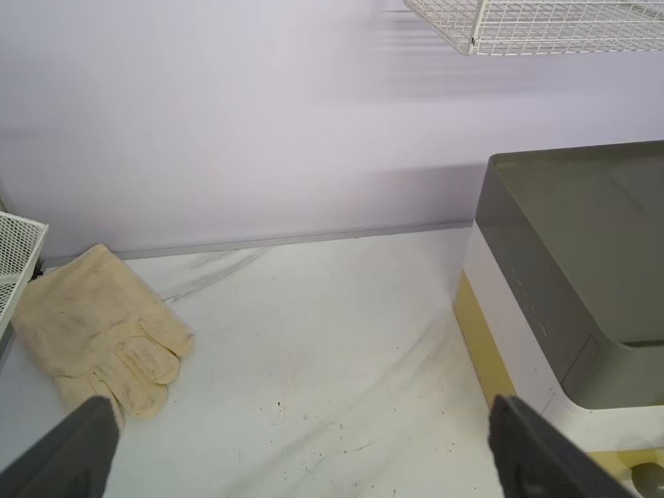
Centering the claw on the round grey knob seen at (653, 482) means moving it 11.2 inches to the right and 9.8 inches down.
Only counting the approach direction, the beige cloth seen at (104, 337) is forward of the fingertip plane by 10.6 inches.
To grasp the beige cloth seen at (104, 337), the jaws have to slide left.
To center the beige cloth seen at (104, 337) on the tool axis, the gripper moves 9.2 inches to the left and 9.7 inches down.
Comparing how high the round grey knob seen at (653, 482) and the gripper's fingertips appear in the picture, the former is lower.
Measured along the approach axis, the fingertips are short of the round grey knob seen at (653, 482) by 4.7 inches.
